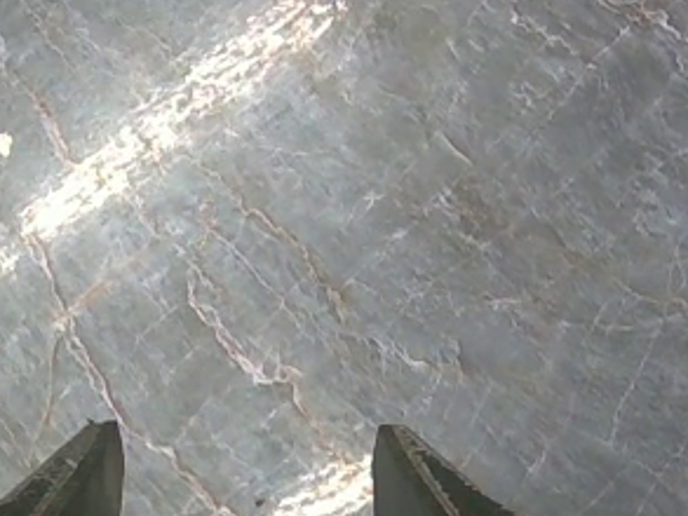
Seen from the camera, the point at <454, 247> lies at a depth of 244mm.
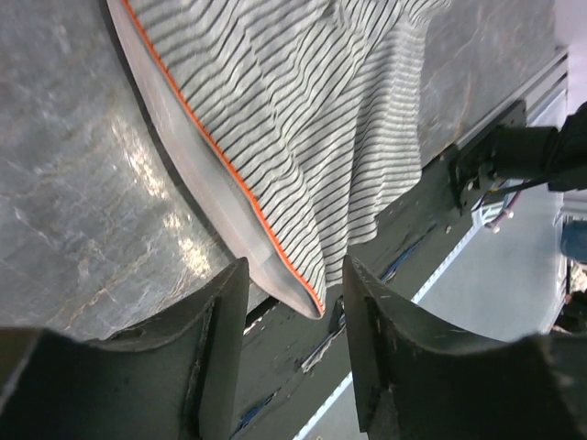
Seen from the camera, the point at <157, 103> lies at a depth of 180mm.
